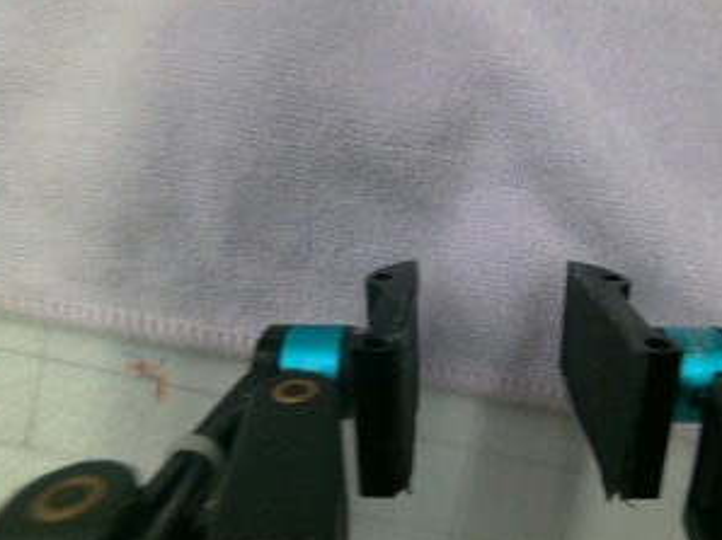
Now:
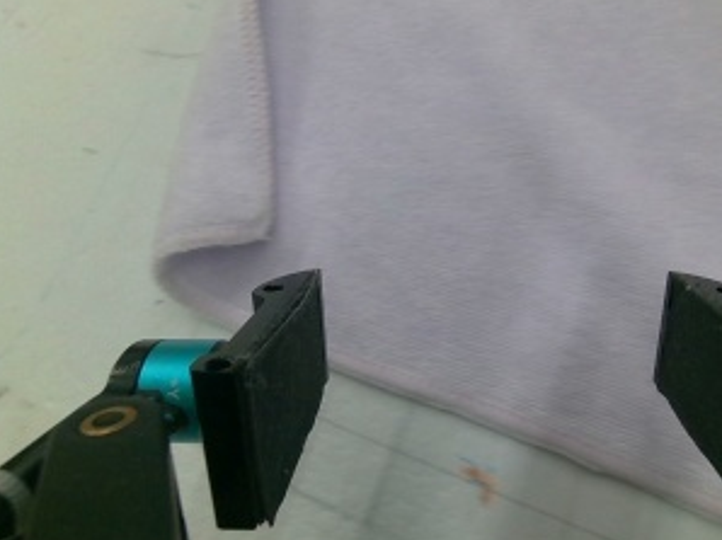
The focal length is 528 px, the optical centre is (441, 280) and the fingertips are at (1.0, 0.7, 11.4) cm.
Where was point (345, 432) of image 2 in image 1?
out of view
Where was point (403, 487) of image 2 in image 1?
[61, 398]
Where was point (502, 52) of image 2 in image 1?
out of view
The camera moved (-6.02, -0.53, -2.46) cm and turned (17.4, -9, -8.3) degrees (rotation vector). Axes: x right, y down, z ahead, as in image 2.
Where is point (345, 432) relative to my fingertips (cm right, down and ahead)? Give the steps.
Match in image 1: out of view, so can't triangulate
Depth ≈ 14.4 cm
Right of the camera = (x - centre x) × depth / focal length = (345 - 441) × 14.4 / 528 = -2.6 cm
Down from the camera = (y - centre y) × depth / focal length = (432 - 280) × 14.4 / 528 = 4.1 cm
From the fingertips = (right, down, depth) - fingertips = (-2.6, 4.1, 14.4) - (1.0, 0.7, 11.4) = (-3.6, 3.4, 3.0) cm
Between the fingers? no
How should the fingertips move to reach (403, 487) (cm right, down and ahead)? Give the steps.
Match in image 1: (61, 398)
Lens distortion: small
Corrected for the turn = (61, 398) rotated by (-17.4, 9, 8.3) degrees = (121, 508)
Shift in x = 121 - 403 = -282 px
Pixels from centre = 121 - 441 = -320 px
Depth = (focal length × move right - pixels from centre × move ahead) / shift = (528 × (-6.02) - (-320) × (-2.46)) / (-282) = (-3178.56 - 787.2) / (-282) = -3965.76 / (-282) = 14.1 cm
Right of the camera = (x - centre x) × depth / focal length = (403 - 441) × 14.1 / 528 = -1.0 cm
Down from the camera = (y - centre y) × depth / focal length = (487 - 280) × 14.1 / 528 = 5.5 cm
From the fingertips = (right, down, depth) - fingertips = (-1.0, 5.5, 14.1) - (1.0, 0.7, 11.4) = (-2.0, 4.8, 2.7) cm
Between the fingers? no
